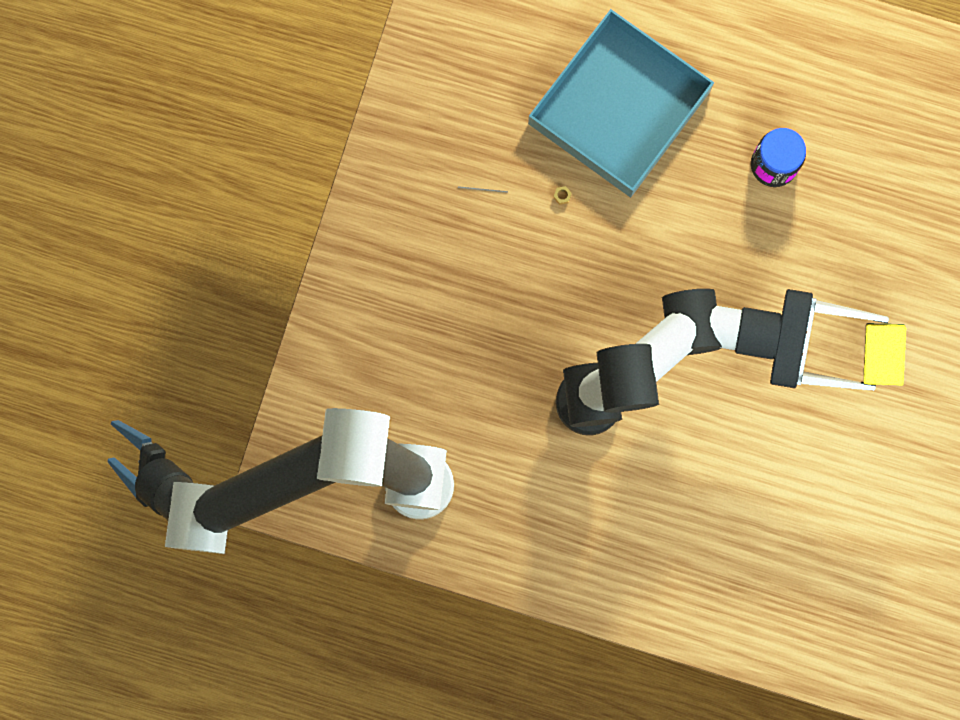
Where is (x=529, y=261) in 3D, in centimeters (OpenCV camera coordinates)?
(8.0, -16.0, 290.9)

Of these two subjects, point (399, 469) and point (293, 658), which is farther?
point (293, 658)

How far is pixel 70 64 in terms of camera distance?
384.8cm

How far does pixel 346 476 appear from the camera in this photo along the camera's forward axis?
224.9 centimetres

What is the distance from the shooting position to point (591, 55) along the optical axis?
116.34 inches

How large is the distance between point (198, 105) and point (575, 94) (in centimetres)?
117.3

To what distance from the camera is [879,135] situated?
293.7 centimetres

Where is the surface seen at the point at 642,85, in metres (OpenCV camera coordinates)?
(0.267, -0.451, 2.947)

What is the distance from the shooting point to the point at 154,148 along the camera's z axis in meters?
3.821

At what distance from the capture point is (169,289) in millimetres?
3778

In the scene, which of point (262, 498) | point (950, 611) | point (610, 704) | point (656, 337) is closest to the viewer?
point (262, 498)

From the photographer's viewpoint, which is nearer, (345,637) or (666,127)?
(666,127)

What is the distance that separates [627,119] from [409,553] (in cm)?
79.0

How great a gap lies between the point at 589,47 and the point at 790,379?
0.670m

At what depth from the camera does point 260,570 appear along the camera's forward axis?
3.693m

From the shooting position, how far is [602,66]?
116.23 inches

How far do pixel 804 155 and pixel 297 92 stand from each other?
1.373m

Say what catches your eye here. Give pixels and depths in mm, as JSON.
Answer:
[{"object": "tray", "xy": [620, 102], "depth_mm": 2943}]
